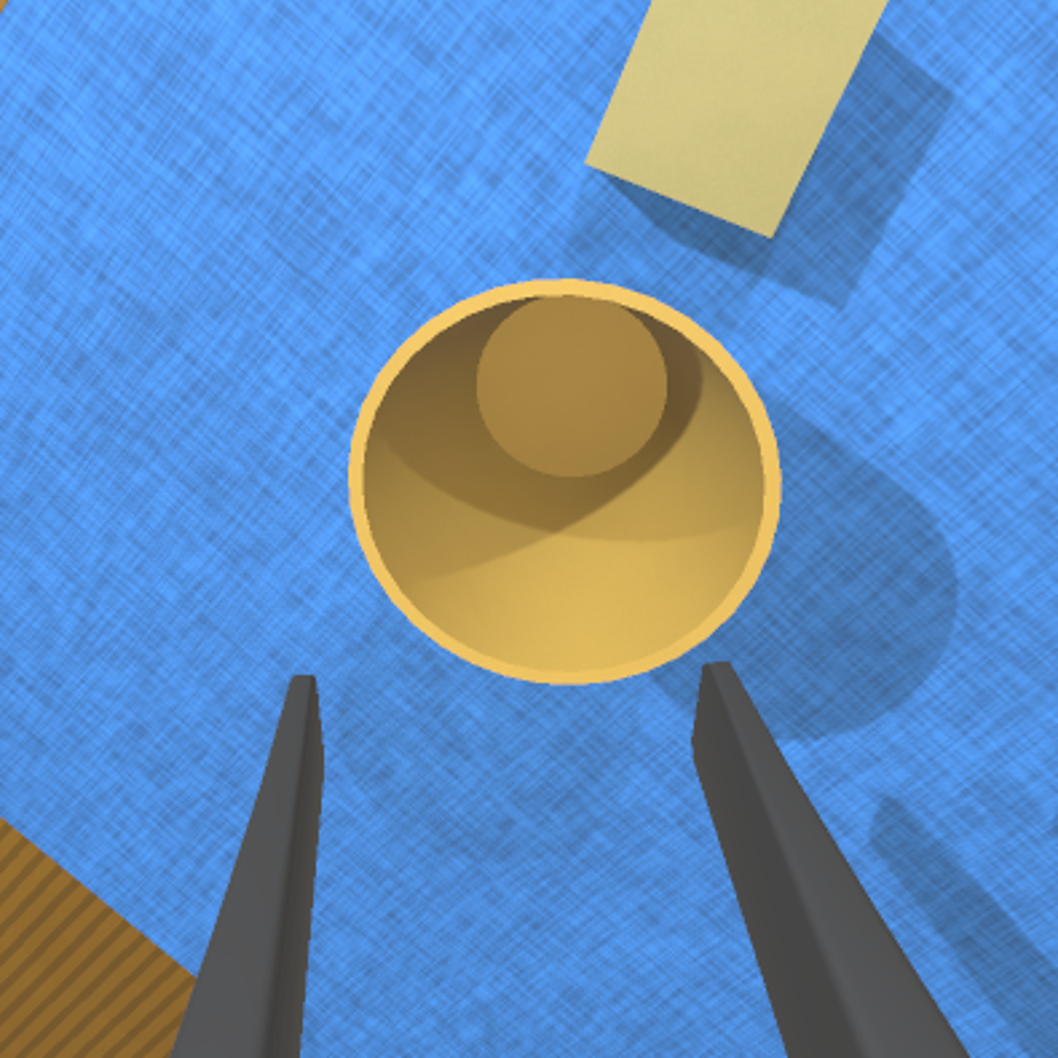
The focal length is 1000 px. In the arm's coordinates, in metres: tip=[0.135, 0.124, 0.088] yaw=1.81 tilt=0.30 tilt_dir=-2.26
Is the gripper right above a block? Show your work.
Block: at (735, 73)
Going straight down, the gripper lands at: (559, 396)
Error right in the picture: about 0.039 m
Error up in the picture: about 0.083 m
Picture right, in the arm's axes = (cos(yaw), sin(yaw)) = (cos(1.81), sin(1.81)) = (-0.237, 0.972)
Picture up, in the arm's axes = (-sin(yaw), cos(yaw)) = (-0.972, -0.237)
Move = error right * picture right + error up * picture up = 0.039 * (-0.237, 0.972) + 0.083 * (-0.972, -0.237) = (-0.090, 0.018) m
Target = tip + move = (0.135, 0.124) + (-0.090, 0.018) = (0.045, 0.142) m
Length of the move = sqrt((-0.090)^2 + 0.018^2) = 0.092 m
Lined up (within 0.02 m)? 0.092 >= 0.02, so no
